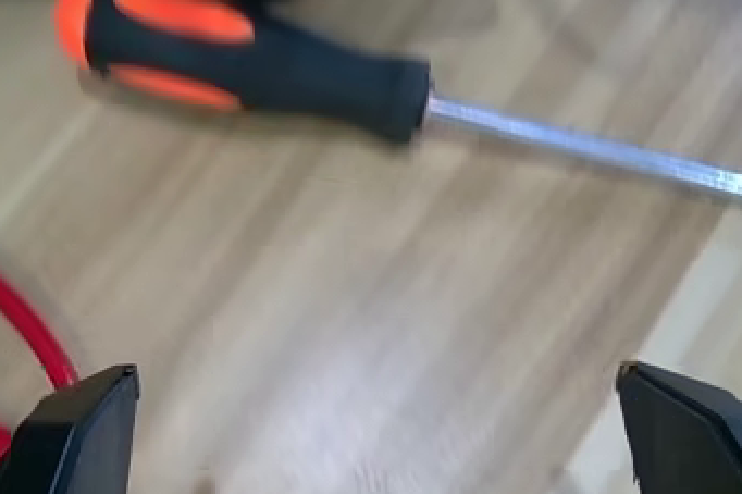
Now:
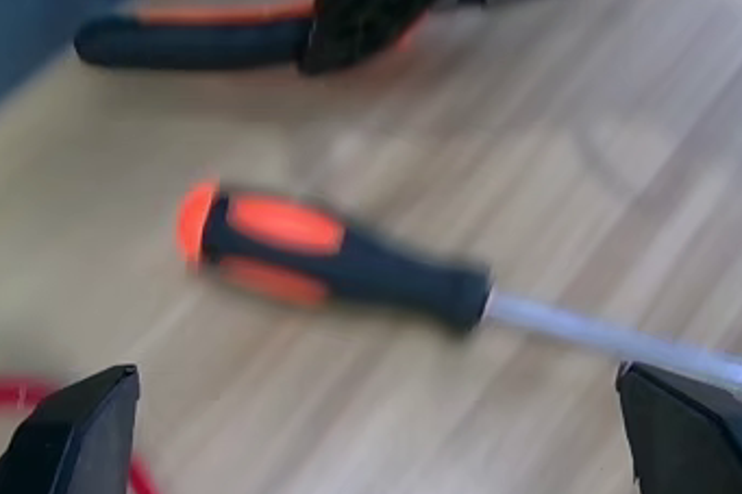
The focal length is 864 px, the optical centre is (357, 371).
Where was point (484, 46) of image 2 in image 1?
out of view
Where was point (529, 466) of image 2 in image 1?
[482, 291]
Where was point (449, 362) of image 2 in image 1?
[387, 175]
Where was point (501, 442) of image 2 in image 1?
[450, 265]
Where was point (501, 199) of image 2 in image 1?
out of view
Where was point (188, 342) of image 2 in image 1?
[84, 168]
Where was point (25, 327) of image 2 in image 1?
out of view
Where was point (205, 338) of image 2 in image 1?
[104, 162]
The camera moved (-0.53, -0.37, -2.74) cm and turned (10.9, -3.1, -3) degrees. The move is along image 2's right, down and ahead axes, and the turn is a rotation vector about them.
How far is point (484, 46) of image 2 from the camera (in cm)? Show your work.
Match in image 1: out of view, so can't triangulate
Depth: about 30.5 cm
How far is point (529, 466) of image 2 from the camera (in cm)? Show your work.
Match in image 1: (482, 291)
Lens distortion: small
Corrected for the turn = (482, 291) rotated by (-10.9, 3.1, 3) degrees = (530, 464)
Disparity in y = 464 - 466 = -2 px, too small to triangulate
Depth: about 22.7 cm
